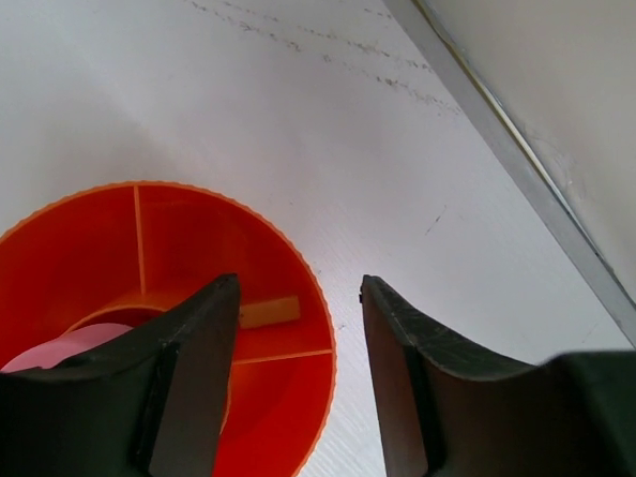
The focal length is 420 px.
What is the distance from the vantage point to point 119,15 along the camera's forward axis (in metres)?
0.245

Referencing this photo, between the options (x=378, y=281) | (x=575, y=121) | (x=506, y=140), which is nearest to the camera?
(x=378, y=281)

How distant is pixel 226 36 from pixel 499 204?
0.213 metres

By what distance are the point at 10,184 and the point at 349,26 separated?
0.744 ft

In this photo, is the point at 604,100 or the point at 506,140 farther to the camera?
the point at 506,140

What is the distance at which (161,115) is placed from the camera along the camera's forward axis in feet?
0.822

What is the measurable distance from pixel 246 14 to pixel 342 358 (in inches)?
8.93

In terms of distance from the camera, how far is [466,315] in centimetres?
29.1

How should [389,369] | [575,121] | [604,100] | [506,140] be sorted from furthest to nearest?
[506,140], [575,121], [604,100], [389,369]

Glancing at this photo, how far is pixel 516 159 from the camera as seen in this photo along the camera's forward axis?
30.7 cm

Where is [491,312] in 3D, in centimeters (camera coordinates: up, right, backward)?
(-5.2, 12.3, -29.5)

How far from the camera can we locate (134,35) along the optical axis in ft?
0.810

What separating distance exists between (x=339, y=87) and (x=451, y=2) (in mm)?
99

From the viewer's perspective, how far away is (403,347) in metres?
0.085

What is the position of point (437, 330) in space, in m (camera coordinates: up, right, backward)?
(-0.020, 0.027, -0.093)

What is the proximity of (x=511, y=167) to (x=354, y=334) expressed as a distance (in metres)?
0.165

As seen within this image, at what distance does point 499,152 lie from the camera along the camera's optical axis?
30.0 centimetres

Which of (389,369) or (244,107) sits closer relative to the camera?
(389,369)

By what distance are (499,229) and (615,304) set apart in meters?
0.123

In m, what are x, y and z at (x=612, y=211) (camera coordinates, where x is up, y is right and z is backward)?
(0.019, 0.211, -0.297)

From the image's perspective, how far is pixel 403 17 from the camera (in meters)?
0.286

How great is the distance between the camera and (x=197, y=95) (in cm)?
25.4
